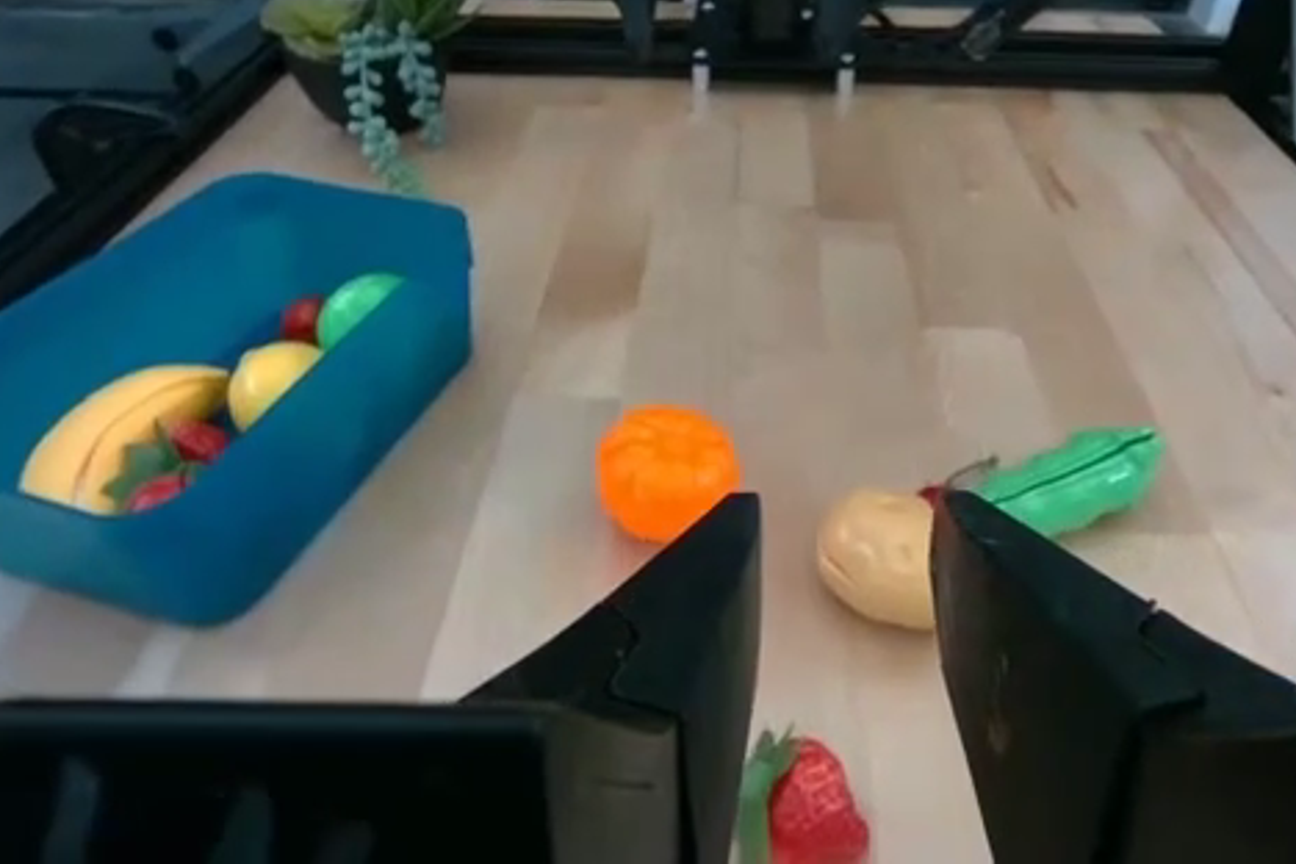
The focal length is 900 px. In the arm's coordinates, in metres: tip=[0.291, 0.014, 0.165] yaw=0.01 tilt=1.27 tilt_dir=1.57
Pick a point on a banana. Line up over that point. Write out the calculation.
Banana: pixel (117, 430)
Where the gripper would land: below the image
Gap right in the image ≈ -0.241 m
Gap up in the image ≈ 0.168 m
Image right, in the arm's axes = (cos(yaw), sin(yaw)) = (cos(0.01), sin(0.01)) = (1.000, 0.010)
Image up, in the arm's axes = (-sin(yaw), cos(yaw)) = (-0.010, 1.000)
Move = gap right * image right + gap up * image up = -0.241 * (1.000, 0.010) + 0.168 * (-0.010, 1.000) = (-0.243, 0.166) m
New position = tip + move = (0.291, 0.014) + (-0.243, 0.166) = (0.048, 0.180) m
Length of the move = sqrt((-0.243)^2 + 0.166^2) = 0.294 m
Lined up already (within 0.02 m)? 0.294 >= 0.02, so no
